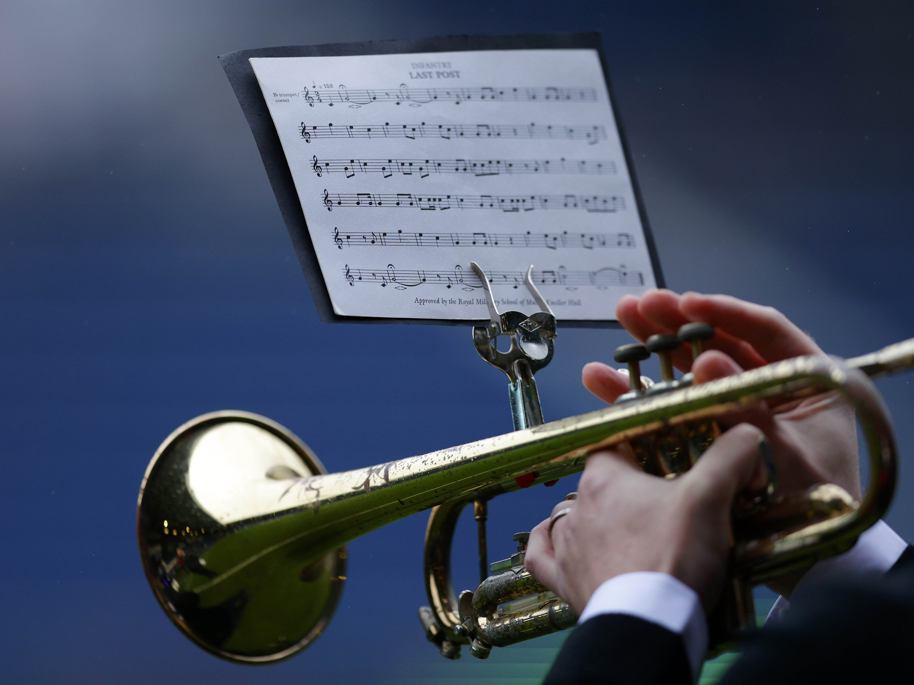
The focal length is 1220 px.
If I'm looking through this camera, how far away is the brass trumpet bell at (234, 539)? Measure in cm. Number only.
59.7
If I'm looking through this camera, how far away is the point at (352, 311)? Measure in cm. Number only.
55.7
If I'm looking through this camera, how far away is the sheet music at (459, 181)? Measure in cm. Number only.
58.2
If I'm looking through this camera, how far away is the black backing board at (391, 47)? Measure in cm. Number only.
58.9
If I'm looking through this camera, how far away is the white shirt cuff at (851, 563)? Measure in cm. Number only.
50.5
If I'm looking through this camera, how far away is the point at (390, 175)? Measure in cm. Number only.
57.4
